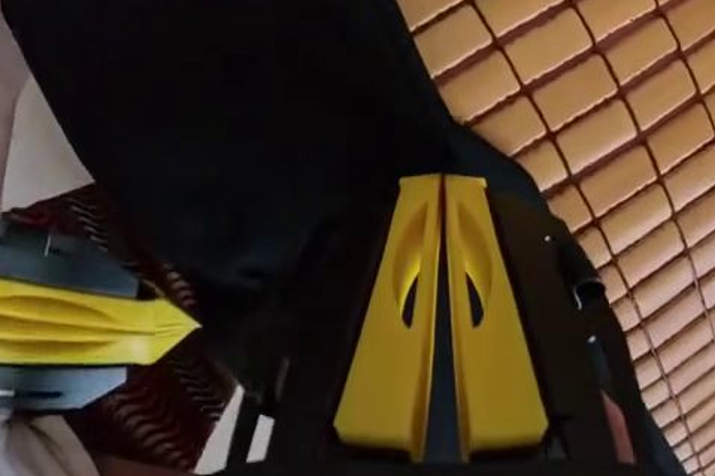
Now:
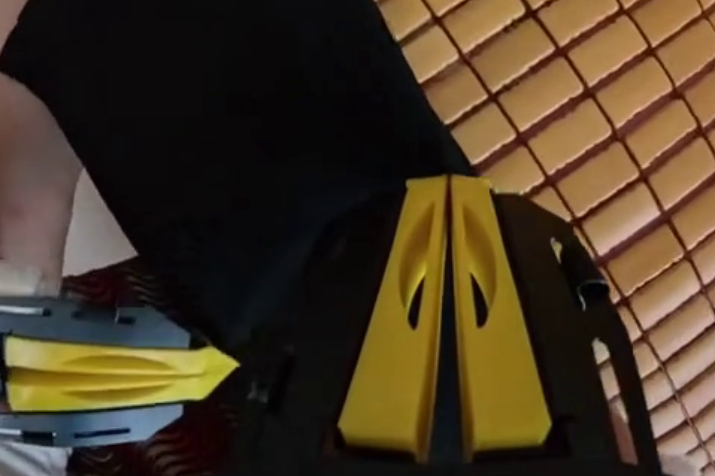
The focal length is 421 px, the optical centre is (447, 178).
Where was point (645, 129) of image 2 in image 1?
[626, 44]
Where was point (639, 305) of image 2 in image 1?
[610, 227]
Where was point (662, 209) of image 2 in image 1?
[638, 129]
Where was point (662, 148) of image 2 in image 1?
[641, 67]
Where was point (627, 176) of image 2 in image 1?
[606, 92]
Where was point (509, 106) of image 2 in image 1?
[486, 9]
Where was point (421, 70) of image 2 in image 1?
out of view
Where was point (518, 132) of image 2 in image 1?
[494, 36]
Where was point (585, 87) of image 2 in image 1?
out of view
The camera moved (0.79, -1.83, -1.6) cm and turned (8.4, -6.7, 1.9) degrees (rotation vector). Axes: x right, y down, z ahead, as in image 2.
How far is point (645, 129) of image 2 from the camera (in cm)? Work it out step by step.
Match in image 1: (626, 44)
Lens distortion: too large to triangulate
Estimated depth: about 23.4 cm
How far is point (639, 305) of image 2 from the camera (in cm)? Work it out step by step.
Match in image 1: (610, 227)
Lens distortion: too large to triangulate
Estimated depth: about 23.5 cm
